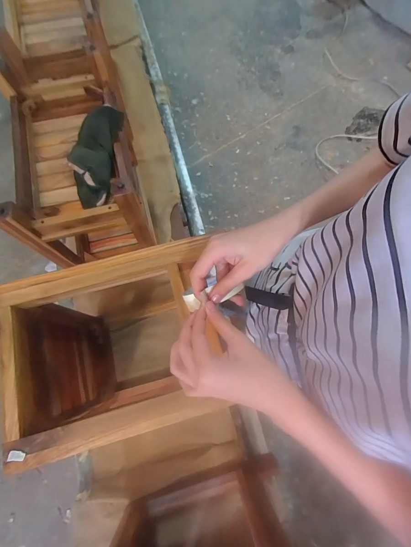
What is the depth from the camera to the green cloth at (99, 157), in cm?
69.1
